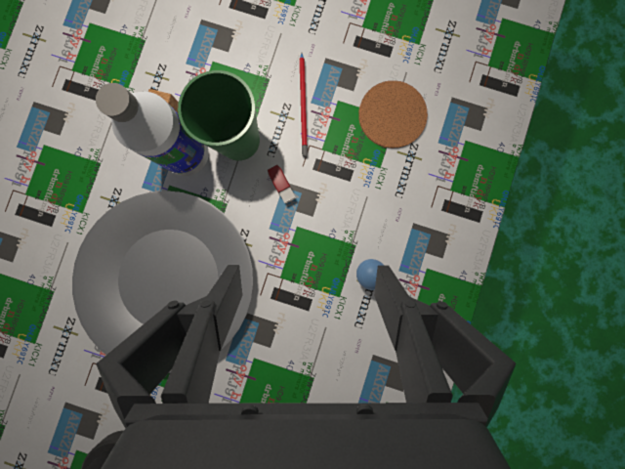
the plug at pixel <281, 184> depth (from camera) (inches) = 14.4
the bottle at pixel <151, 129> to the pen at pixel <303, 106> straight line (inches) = 7.7
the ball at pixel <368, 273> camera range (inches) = 13.3
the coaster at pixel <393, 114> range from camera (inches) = 15.0
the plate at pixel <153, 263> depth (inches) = 14.7
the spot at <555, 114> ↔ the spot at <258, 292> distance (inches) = 53.0
